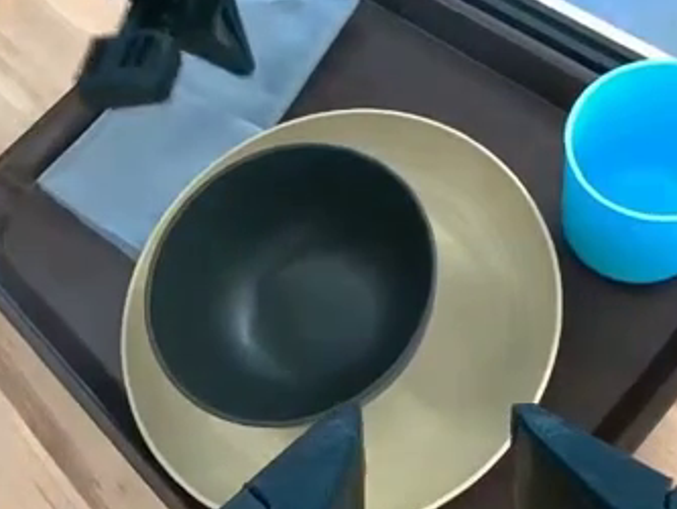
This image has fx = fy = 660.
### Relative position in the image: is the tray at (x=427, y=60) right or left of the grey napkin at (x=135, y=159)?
Right.

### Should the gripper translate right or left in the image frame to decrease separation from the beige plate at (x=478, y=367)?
Right.

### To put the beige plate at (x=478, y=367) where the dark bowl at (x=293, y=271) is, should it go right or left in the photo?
Left.

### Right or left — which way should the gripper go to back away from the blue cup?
Left.

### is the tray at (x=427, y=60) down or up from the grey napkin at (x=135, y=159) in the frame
Up.

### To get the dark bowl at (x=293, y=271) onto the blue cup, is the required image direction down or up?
Up.

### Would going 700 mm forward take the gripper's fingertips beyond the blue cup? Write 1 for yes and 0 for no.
1

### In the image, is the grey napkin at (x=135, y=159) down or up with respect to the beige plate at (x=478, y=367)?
Up.

